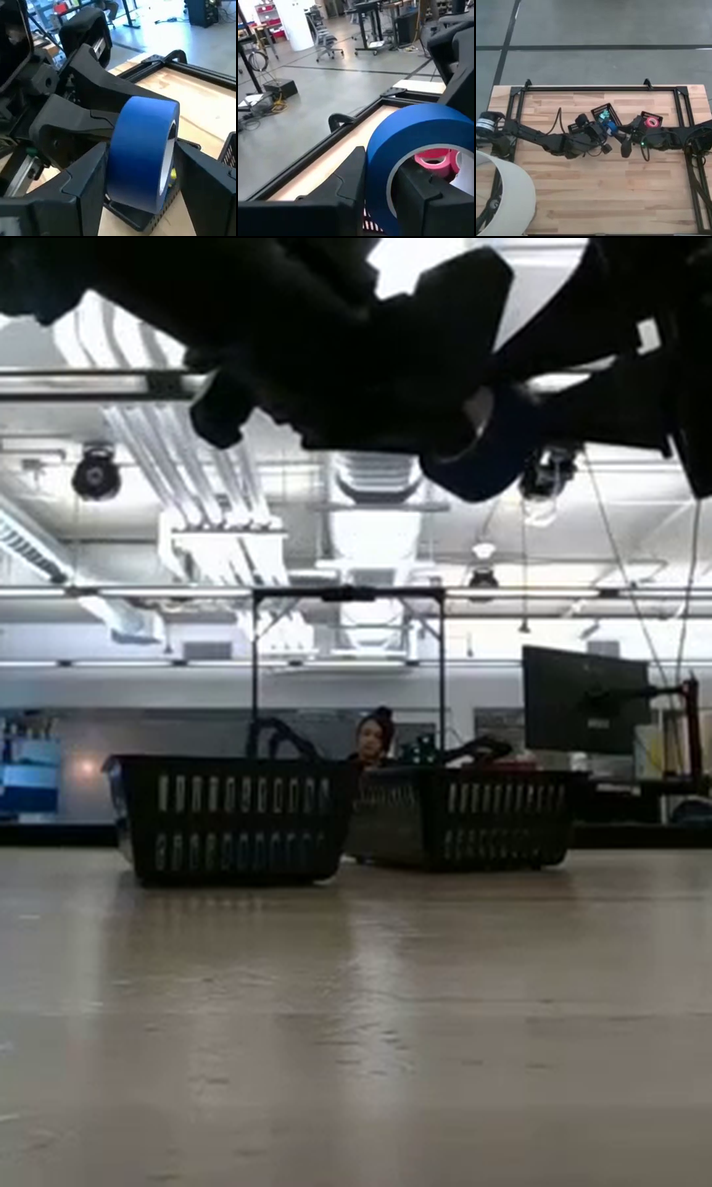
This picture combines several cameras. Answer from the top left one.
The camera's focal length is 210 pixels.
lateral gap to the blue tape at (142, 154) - left by 0.3 centimetres
